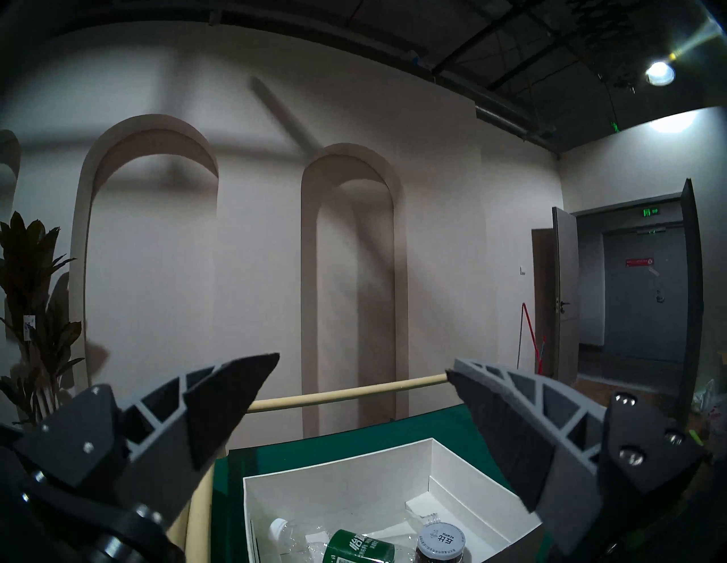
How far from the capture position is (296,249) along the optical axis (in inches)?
68.33

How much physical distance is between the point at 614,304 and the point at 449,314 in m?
3.912

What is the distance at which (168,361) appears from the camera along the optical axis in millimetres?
1552

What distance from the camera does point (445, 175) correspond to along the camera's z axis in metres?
2.319

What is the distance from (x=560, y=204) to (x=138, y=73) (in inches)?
187.43

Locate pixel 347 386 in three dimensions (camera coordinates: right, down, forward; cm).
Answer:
(-9.4, 78.8, 203.2)

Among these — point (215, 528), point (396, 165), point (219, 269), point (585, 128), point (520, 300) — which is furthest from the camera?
point (585, 128)

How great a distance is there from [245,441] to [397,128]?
2.466 m

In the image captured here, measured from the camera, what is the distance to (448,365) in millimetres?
2203

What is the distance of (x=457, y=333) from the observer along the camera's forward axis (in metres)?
2.261

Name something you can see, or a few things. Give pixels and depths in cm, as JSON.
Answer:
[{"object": "green bottle label", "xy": [359, 547], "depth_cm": 26.1}]

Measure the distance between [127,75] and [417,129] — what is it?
84.18 inches

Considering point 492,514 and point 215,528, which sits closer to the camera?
point 492,514

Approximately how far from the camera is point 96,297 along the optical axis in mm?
1398

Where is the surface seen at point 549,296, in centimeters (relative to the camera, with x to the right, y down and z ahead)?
(234.0, 20.0, 320.0)

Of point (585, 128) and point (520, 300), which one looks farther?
point (585, 128)

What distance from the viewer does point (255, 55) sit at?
1672 millimetres

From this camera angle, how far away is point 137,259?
4.945 feet
